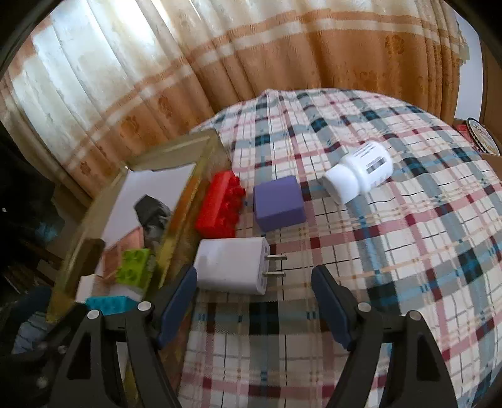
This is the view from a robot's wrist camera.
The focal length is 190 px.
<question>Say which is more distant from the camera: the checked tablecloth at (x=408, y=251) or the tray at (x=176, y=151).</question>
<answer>The tray lies farther out.</answer>
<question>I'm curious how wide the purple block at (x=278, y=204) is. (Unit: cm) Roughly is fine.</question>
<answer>About 4cm across.</answer>
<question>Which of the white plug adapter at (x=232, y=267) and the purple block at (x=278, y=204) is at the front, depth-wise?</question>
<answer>It's the white plug adapter.</answer>
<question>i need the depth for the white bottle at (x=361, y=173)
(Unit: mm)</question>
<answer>123mm or so.</answer>
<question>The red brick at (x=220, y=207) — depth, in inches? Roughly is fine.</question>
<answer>That's 6in.</answer>
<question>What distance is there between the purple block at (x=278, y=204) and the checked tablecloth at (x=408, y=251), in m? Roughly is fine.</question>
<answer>About 0.11m, straight-line.</answer>
